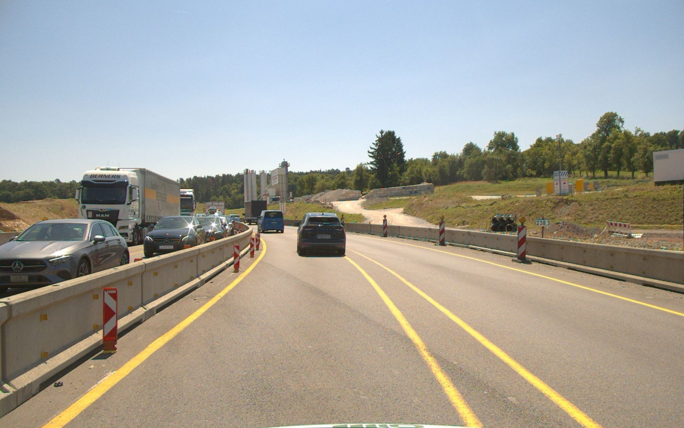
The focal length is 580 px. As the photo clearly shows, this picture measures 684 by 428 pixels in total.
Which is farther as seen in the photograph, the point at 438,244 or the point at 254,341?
the point at 438,244

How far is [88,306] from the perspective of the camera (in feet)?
20.8

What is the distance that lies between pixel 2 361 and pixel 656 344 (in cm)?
690

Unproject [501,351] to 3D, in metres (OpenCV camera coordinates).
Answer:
(1.79, 1.56, 6.70)

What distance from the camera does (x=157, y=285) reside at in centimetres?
923

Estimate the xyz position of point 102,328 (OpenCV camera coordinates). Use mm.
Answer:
(-2835, 1299, 6661)

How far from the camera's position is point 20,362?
476 centimetres

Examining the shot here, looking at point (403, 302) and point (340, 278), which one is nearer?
point (403, 302)

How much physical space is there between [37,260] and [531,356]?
28.2 ft

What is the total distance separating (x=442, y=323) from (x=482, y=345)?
4.81ft

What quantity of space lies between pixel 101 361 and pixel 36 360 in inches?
44.0

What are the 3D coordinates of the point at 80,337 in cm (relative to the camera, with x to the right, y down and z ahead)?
(-282, 128, 607)

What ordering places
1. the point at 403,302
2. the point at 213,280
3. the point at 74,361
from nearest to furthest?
the point at 74,361 → the point at 403,302 → the point at 213,280

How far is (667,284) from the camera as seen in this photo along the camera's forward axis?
1233cm

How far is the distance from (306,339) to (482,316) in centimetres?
319

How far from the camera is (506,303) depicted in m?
10.2

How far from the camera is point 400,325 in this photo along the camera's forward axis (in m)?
8.07

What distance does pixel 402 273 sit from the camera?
15446 mm

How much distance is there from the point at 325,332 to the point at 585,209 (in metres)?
54.5

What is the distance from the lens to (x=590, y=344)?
6900mm

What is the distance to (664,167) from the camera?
5685 cm

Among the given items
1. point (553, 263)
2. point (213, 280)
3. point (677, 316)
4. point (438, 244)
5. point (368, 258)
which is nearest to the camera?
point (677, 316)
